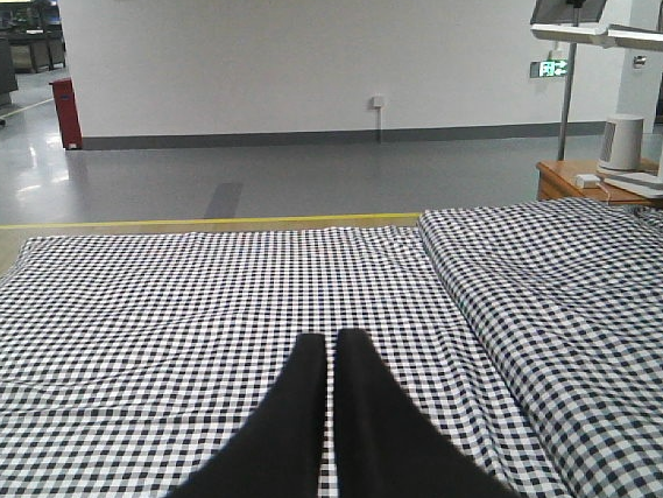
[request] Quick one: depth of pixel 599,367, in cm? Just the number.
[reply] 79.1
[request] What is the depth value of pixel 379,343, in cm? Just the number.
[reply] 98.5
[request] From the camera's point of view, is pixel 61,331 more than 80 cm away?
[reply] yes
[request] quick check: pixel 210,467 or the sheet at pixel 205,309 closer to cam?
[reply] pixel 210,467
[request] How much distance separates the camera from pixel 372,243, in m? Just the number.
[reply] 1.394
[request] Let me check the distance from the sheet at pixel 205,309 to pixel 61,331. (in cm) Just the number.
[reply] 24.9
